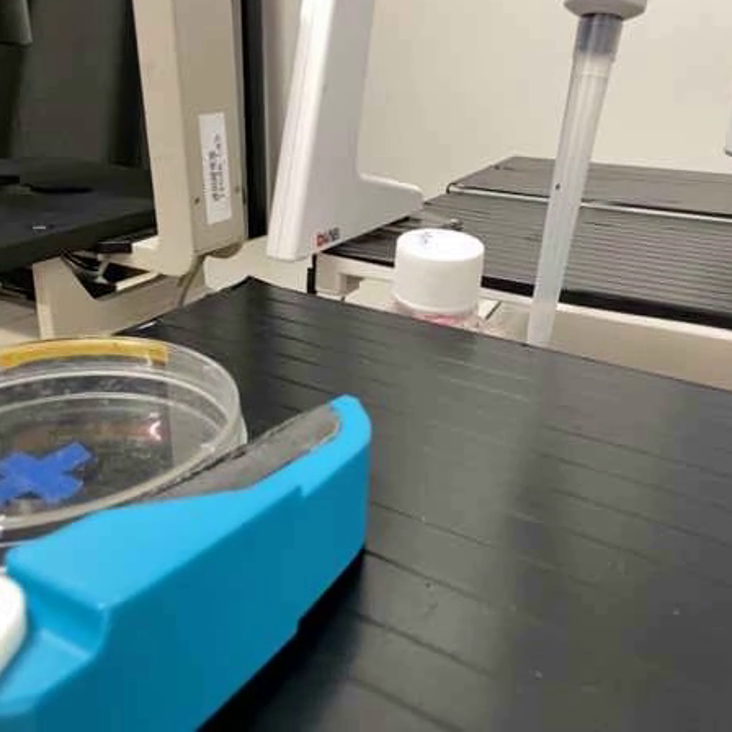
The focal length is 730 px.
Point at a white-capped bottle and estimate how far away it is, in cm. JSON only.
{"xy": [438, 275], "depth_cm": 32.6}
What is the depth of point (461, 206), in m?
0.640
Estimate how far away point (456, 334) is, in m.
0.299
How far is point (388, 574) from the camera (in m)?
0.156
